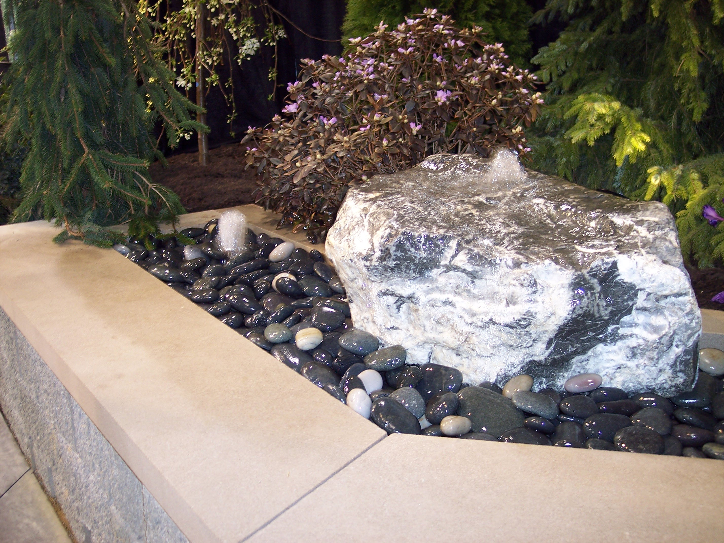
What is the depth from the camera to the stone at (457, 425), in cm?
165.9
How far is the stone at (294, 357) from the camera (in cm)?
197.0
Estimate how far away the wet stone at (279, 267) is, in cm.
247.9
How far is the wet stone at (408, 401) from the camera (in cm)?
178.0
